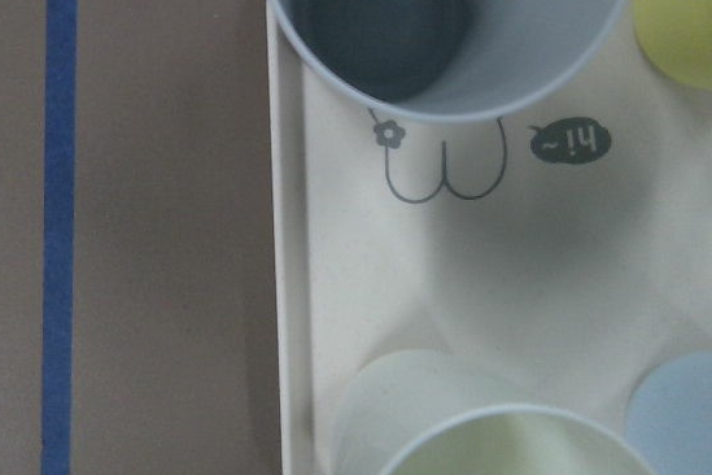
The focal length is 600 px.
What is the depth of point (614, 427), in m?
0.217
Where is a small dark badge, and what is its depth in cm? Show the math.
Position in the image: (572, 140)
Opposite edges: (532, 140), (611, 140)
Size in the image = 611 − 532 = 79 px
Real size ≈ 2.8 cm
Depth = focal length × real size ÷ size in the image = 600 × 2.8 ÷ 79 = 21.3 cm
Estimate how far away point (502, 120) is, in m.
0.207
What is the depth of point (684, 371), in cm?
21.6
